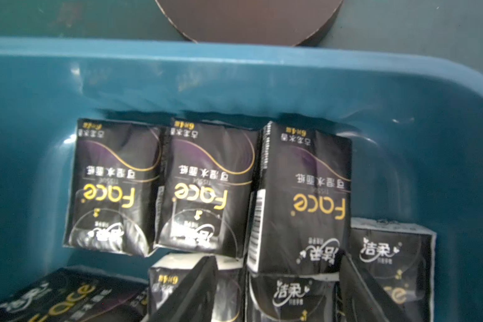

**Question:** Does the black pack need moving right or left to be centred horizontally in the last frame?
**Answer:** right

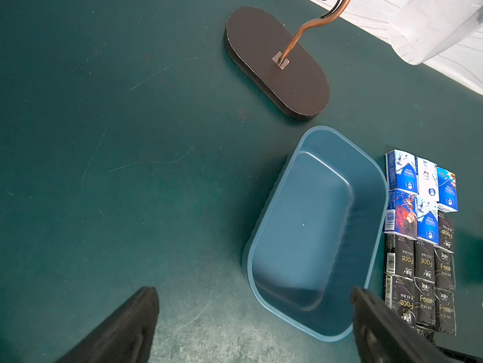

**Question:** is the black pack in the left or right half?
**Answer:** right

